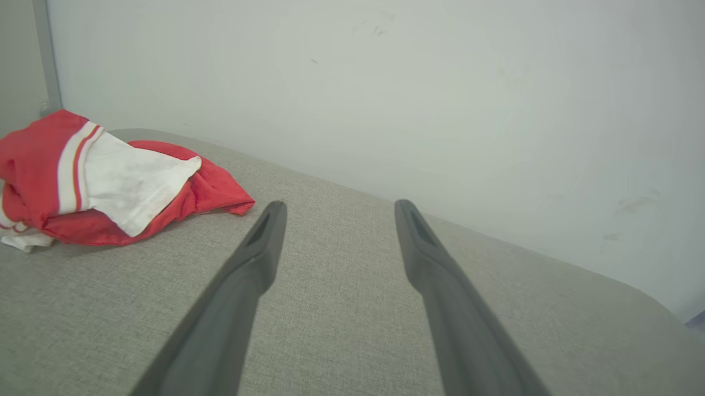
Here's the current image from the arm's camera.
How far off is the spot at <258, 100> from whoever took this picture in millimetres? -> 607
How far is it from the spot at <53, 66> over to the spot at <356, 291> in millimetres? -> 894
Which lies at the greater depth: the spot at <374, 350> or the spot at <53, 66>? -> spot at <53, 66>
Estimate depth: the spot at <356, 291>. Answer in millimetres. -> 287
